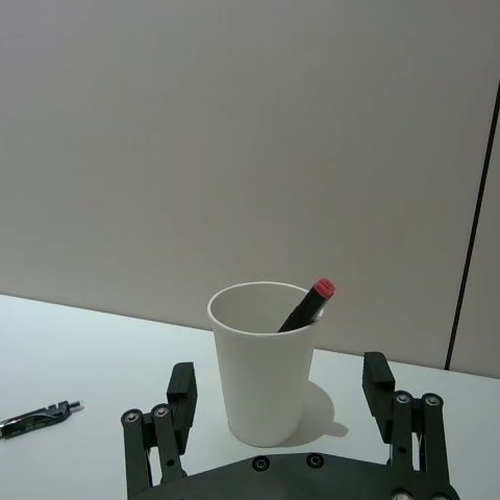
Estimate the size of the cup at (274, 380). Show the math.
True size ≈ 12.5 cm
Edge pixels: (257, 282), (285, 438)
Size in pixels = √((285 - 257)² + (438 - 282)²) = 158 px
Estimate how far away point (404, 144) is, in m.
0.347
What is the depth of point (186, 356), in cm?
42.9
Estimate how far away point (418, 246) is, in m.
0.375
